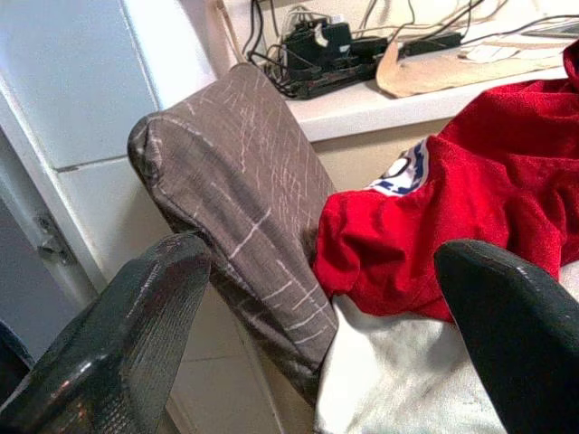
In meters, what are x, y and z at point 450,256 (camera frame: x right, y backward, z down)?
(0.041, -0.096, 0.010)

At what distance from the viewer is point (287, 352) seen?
0.287m

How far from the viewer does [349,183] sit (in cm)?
62.5

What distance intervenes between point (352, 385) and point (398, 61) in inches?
29.90

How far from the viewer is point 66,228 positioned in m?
0.377

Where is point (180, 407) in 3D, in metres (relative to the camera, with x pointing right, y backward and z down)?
(-0.164, -0.538, 0.281)

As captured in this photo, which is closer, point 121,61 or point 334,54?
point 121,61

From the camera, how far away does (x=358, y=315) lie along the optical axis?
0.296 meters

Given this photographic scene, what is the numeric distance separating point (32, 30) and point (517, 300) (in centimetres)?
38.2

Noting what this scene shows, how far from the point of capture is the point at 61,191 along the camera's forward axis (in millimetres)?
362

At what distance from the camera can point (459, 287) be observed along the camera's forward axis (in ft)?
0.297

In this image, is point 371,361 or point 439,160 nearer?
point 371,361

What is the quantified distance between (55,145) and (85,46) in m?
0.098

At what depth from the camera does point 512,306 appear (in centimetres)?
7.1

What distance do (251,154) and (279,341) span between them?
0.165m

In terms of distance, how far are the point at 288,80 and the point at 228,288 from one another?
624 mm

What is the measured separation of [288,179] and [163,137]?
20.3 cm

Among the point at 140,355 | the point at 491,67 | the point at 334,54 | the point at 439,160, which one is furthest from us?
the point at 334,54

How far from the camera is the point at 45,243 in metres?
0.377

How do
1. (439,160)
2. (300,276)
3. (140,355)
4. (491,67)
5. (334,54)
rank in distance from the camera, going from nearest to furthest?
1. (140,355)
2. (300,276)
3. (439,160)
4. (491,67)
5. (334,54)

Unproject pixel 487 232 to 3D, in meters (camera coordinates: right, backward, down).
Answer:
(0.138, -0.259, 0.011)

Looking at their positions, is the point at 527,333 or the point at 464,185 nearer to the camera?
the point at 527,333

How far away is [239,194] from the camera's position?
0.805 ft
